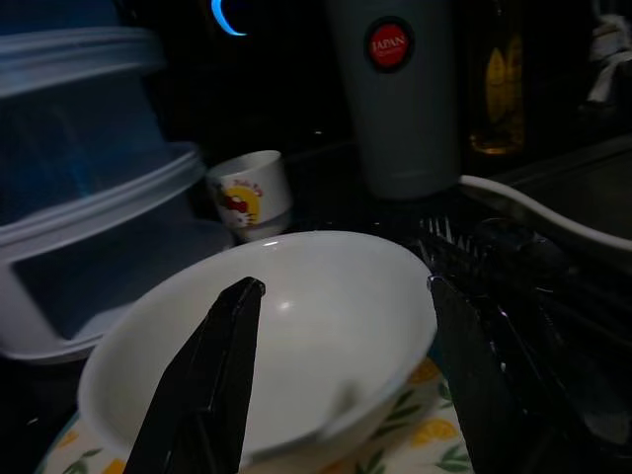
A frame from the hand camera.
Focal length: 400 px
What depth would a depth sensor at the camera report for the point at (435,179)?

0.422 metres

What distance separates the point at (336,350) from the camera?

0.225 metres

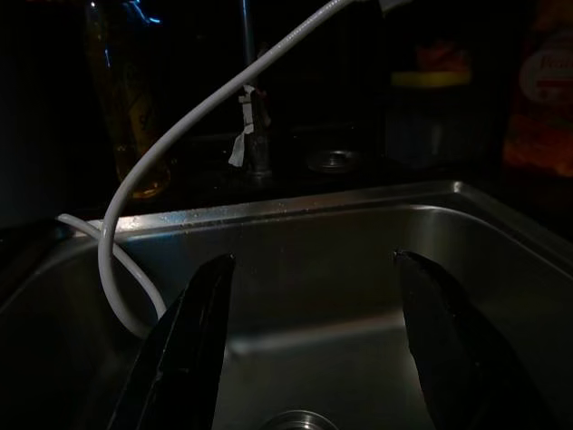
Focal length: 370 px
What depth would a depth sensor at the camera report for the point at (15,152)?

0.375 metres

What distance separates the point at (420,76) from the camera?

0.452 metres

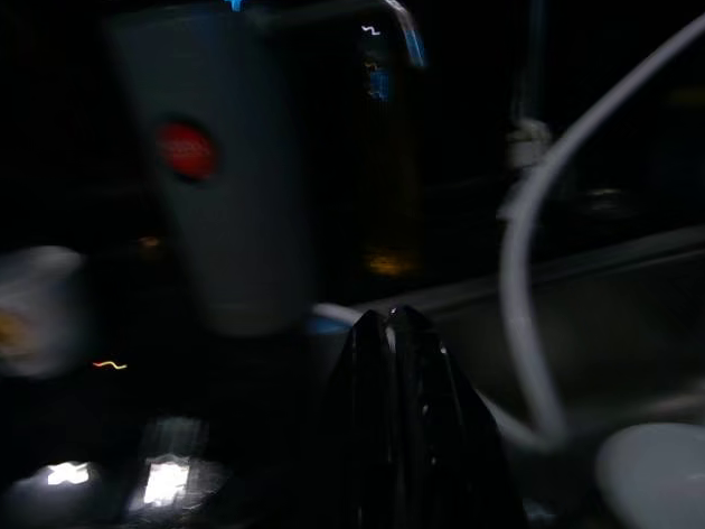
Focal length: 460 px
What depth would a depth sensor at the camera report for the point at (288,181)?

0.340 metres

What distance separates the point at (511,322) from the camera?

0.293 metres

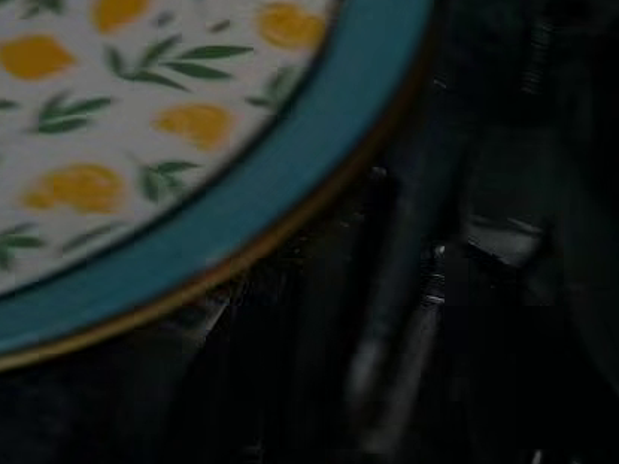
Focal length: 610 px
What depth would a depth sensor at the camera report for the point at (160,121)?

0.121 metres

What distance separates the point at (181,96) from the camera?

0.124 metres

